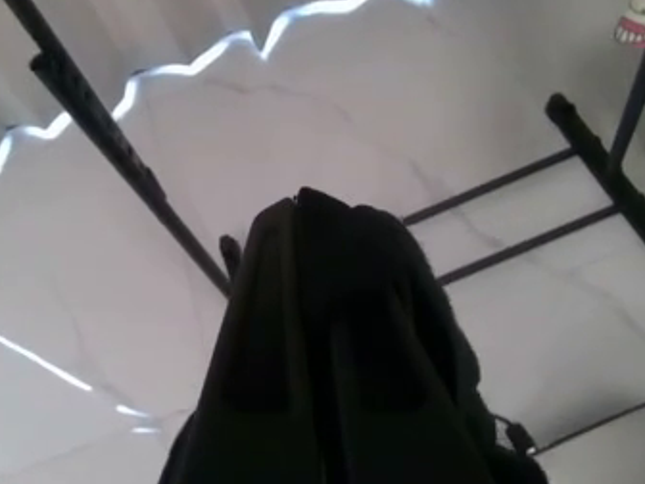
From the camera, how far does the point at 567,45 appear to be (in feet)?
4.502

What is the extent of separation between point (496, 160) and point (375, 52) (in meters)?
0.396

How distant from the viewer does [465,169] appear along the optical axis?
1.279m

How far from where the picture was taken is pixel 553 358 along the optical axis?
1088 mm

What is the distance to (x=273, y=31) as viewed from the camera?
1.528m

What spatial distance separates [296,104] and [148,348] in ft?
2.082

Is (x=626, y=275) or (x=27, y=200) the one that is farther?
(x=27, y=200)

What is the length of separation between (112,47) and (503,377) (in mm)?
1106

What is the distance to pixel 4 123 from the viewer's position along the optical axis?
1475 mm

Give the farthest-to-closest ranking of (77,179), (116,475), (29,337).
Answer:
(77,179) → (29,337) → (116,475)

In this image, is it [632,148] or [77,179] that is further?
[77,179]

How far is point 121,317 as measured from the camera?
1.256m

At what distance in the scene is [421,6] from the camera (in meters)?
1.494

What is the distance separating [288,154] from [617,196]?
635 millimetres

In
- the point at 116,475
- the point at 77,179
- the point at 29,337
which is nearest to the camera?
the point at 116,475

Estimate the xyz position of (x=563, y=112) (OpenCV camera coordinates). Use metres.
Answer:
(0.458, -0.251, 1.265)

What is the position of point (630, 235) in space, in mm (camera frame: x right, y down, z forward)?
(529, -13, 1159)

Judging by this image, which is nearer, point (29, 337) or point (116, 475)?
point (116, 475)

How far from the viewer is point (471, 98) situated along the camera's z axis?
1.356 metres

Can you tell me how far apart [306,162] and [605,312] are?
63.3cm

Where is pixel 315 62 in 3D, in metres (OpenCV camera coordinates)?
(-0.020, -0.424, 1.477)

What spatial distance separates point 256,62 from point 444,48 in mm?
437

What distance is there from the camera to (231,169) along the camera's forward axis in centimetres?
138.2
